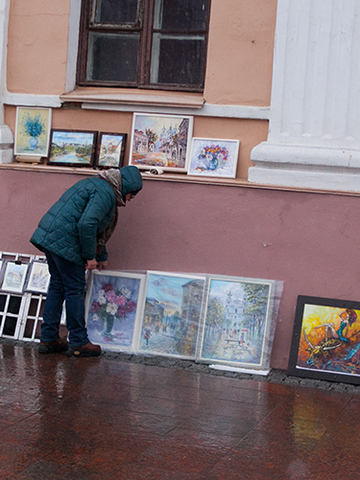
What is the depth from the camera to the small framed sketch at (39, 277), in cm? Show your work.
Opposite edges: (43, 260), (36, 293)
Real size across the view ~ 30.5 cm
Size in the image = sqrt((43 - 36)**2 + (293 - 260)**2) = 34 px
Focal length ~ 690 px
Depth = focal length * real size / size in the image = 690 * 30.5 / 34 = 619.0 cm
